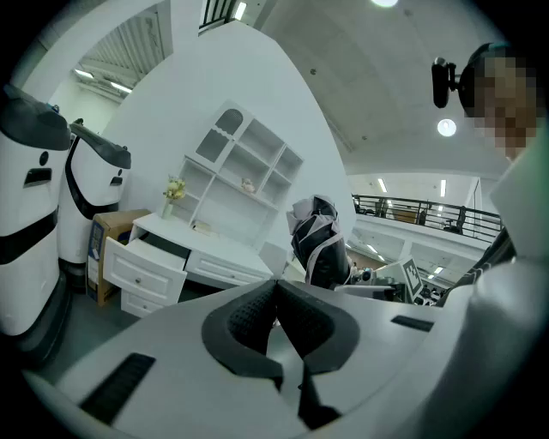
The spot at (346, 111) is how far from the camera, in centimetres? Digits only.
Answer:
312.0
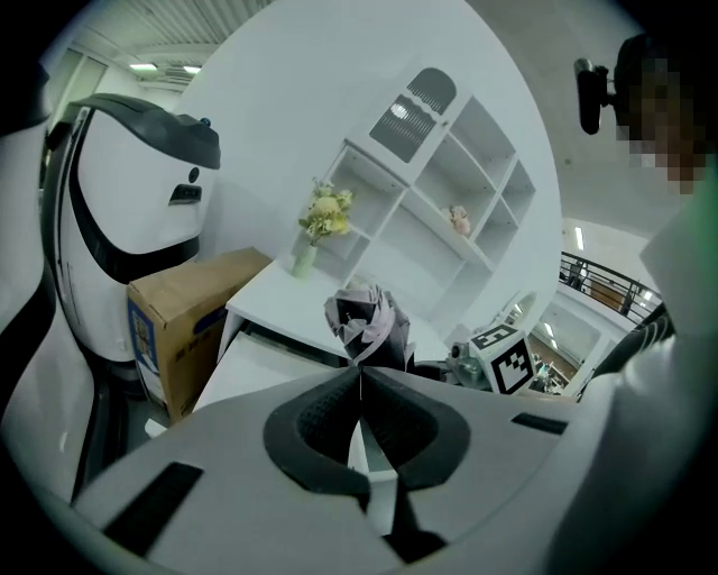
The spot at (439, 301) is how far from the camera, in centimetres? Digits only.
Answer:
117.1
